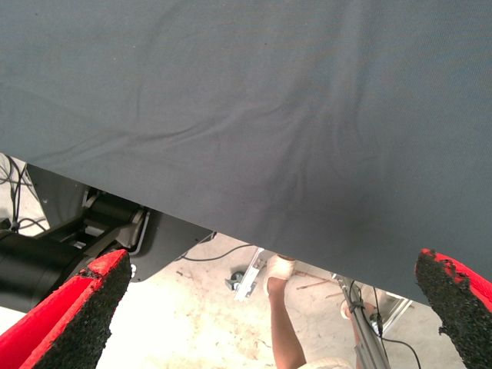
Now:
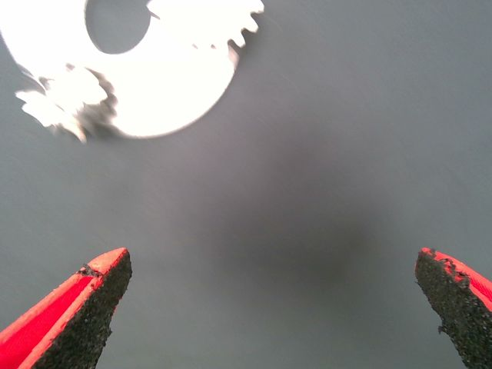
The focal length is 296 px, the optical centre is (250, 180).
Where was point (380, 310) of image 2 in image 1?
[305, 22]
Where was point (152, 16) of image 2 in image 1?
out of view
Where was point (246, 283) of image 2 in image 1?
[172, 17]
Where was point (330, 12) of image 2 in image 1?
out of view
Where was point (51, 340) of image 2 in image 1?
on the gripper
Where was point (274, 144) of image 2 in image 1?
out of view
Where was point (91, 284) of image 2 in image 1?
on the gripper
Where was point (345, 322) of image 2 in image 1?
[275, 44]
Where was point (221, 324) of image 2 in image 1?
[162, 70]
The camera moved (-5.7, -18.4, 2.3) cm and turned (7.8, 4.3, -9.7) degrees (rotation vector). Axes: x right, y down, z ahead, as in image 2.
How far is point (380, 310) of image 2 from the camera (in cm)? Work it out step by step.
Match in image 1: (305, 22)
Lens distortion: small
With the camera's turn undone = (305, 22) rotated by (-7.8, -4.3, 9.7) degrees = (301, 81)
Shift in y = 81 − 310 = -229 px
Pixels from centre = 81 − 180 = -99 px
Depth = (focal length × move down − pixels from centre × move ahead) ÷ shift = (296 × (-18.4) − (-99) × 2.3) ÷ (-229) = (-5446.4 − (-227.7)) ÷ (-229) = -5218.7 ÷ (-229) = 22.8 cm
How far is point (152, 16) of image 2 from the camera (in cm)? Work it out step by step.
Match in image 1: out of view, so can't triangulate
Depth by eye ≈ 17.2 cm
